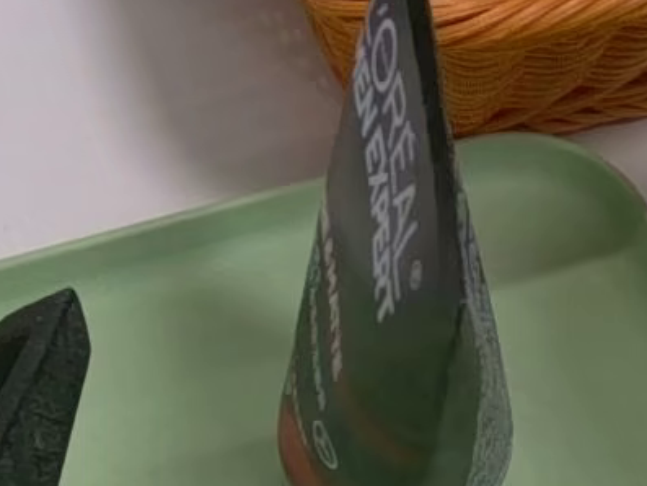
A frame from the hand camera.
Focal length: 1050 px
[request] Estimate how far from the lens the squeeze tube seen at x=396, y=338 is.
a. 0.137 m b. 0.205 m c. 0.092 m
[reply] a. 0.137 m
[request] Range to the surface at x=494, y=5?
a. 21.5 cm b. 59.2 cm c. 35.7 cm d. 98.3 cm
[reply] a. 21.5 cm
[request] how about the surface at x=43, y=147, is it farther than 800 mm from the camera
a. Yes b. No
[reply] b. No
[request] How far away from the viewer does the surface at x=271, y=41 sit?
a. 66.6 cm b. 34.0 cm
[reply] b. 34.0 cm
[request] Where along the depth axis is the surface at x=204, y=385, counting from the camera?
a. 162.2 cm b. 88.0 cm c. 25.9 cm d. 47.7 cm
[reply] c. 25.9 cm
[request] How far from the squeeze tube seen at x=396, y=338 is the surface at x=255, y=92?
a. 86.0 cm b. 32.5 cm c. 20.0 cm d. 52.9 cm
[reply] c. 20.0 cm
